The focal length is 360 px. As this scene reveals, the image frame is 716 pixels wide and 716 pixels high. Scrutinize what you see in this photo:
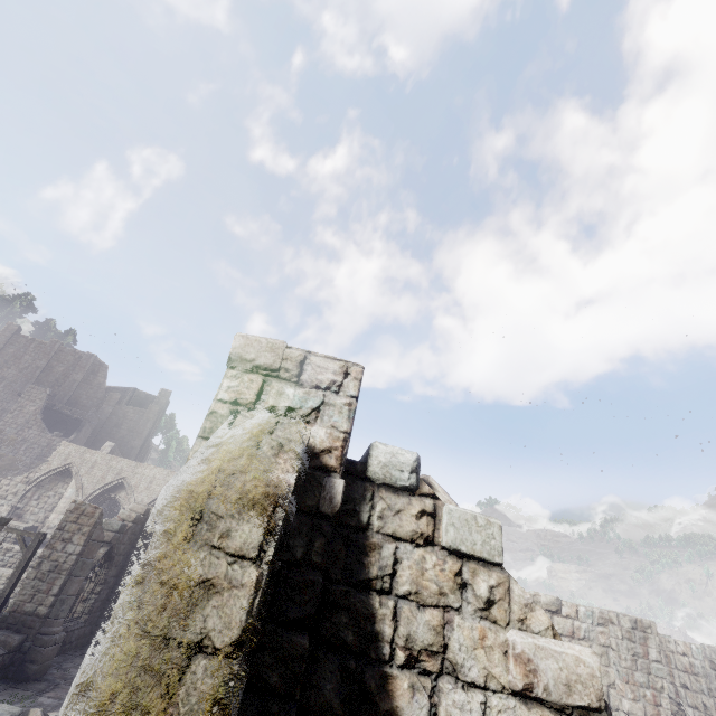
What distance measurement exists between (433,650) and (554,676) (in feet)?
3.05

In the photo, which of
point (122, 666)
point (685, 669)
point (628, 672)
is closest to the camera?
point (122, 666)

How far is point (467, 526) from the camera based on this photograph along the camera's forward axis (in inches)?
124

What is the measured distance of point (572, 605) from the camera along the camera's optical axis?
11125 millimetres

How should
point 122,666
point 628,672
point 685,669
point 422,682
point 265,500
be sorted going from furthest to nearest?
point 685,669
point 628,672
point 422,682
point 265,500
point 122,666

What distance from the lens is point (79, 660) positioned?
48.1 ft

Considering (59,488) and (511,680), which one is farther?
(59,488)

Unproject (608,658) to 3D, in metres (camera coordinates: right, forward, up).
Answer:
(7.39, 10.58, -8.88)

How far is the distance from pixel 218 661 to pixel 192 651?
10.2 inches

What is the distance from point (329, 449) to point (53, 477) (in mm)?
34623

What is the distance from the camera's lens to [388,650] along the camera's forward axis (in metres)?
2.68

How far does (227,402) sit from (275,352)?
0.65 m

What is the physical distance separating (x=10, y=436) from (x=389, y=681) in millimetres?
47154

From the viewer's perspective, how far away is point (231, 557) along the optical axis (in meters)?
1.98

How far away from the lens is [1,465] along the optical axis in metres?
33.8

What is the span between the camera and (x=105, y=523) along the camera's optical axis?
16.7m

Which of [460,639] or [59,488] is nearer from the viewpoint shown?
[460,639]

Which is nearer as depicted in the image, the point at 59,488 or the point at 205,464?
the point at 205,464

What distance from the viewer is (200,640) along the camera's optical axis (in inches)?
69.6

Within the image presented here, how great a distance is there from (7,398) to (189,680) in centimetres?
5850

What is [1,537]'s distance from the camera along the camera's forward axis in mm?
22547

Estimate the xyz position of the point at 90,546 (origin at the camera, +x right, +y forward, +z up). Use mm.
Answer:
(-10560, 14109, -7429)

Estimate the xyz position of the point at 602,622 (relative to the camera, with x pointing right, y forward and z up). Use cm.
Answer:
(751, 1099, -812)
